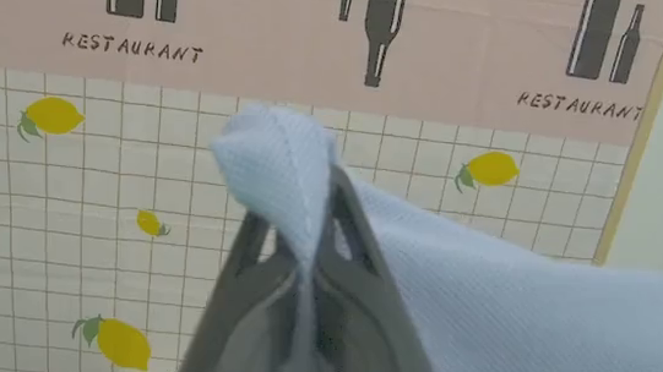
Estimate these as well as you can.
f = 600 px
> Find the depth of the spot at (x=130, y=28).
about 71.2 centimetres
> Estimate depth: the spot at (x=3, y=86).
about 72.4 centimetres
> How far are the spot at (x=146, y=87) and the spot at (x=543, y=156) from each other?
about 54.4 centimetres
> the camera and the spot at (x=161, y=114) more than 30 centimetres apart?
yes
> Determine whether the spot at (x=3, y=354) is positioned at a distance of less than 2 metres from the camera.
yes
